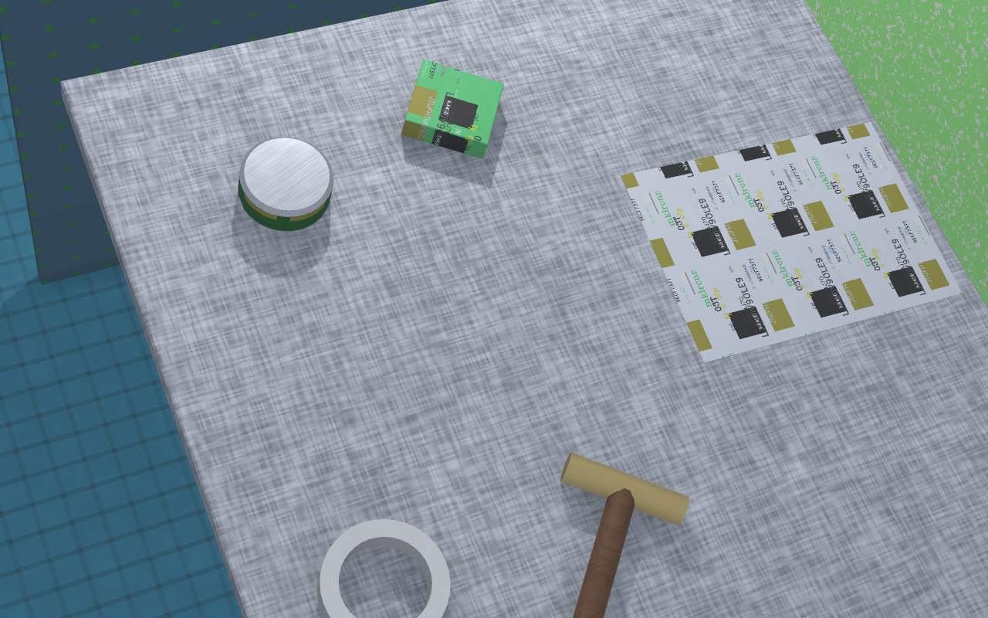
<question>Give me the range from the camera to the box at (x=452, y=109).
[1] 1.37 m [2] 0.29 m [3] 0.13 m [4] 0.63 m</question>
<answer>1</answer>
<question>The surface at (x=231, y=44) further away than the surface at (x=456, y=82)?
[1] Yes [2] No</question>
<answer>1</answer>
<question>So how far away from us is the hammer at (x=615, y=522) in this picture?
[1] 1.21 m [2] 0.40 m [3] 0.84 m [4] 0.58 m</question>
<answer>1</answer>
<question>How much depth separates the surface at (x=343, y=605) from the surface at (x=277, y=79)?
[1] 0.24 m [2] 0.08 m [3] 0.14 m [4] 0.05 m</question>
<answer>1</answer>
